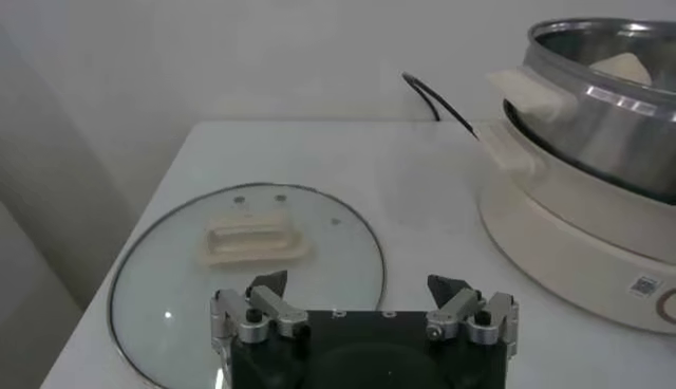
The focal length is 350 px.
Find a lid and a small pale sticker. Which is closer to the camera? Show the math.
Lid: at (165, 282), depth ≈ 35.2 cm
Small pale sticker: at (644, 286), depth ≈ 30.3 cm
Compare the depths: 30.3 < 35.2
Answer: small pale sticker
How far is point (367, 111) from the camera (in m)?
0.647
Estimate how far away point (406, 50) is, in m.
0.582
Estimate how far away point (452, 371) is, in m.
0.131
